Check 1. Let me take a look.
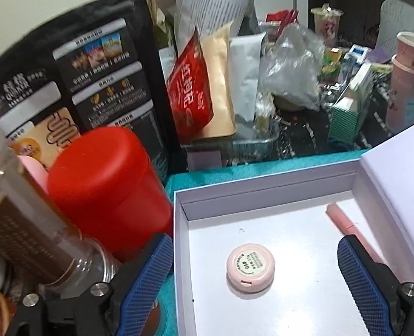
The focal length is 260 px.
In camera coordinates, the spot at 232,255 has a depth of 25.7 cm.
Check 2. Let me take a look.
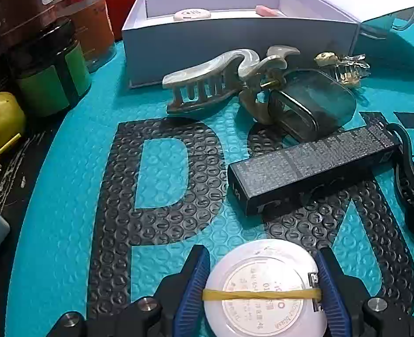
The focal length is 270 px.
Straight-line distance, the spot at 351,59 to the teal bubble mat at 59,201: 26.7 cm.
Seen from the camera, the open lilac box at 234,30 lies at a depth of 20.9 cm.
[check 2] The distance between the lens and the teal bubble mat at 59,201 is 15.9 cm.
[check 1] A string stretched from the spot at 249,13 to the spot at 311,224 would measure 42.4 cm.
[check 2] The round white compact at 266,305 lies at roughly 9.6 cm from the camera.
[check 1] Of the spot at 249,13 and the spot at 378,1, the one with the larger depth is the spot at 378,1.
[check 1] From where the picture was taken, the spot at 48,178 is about 20.5 cm away.
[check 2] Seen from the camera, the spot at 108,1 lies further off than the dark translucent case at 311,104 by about 13.1 cm.
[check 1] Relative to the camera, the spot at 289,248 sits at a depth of 27.1 cm.
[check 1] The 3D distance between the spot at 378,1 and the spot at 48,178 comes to 285.6 cm.
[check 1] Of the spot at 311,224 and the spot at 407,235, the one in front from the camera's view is the spot at 407,235.
